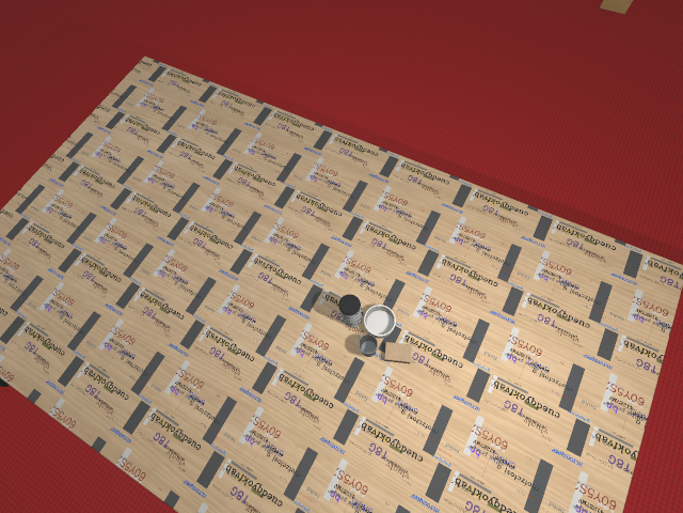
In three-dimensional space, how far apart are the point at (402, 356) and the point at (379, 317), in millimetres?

121

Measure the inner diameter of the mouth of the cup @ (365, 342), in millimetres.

45

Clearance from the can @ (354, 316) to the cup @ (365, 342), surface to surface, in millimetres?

43

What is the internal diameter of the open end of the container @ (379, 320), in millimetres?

75

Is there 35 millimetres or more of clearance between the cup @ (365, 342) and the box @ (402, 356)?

nope

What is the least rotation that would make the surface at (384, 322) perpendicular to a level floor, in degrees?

90

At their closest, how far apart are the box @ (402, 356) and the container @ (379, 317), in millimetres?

14

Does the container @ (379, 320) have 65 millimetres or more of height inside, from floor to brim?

nope

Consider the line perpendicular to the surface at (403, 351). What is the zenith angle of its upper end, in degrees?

0

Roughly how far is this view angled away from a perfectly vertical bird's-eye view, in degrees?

23

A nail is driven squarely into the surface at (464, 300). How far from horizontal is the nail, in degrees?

90

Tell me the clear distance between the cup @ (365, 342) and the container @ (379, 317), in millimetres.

9

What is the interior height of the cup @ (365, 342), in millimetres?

66

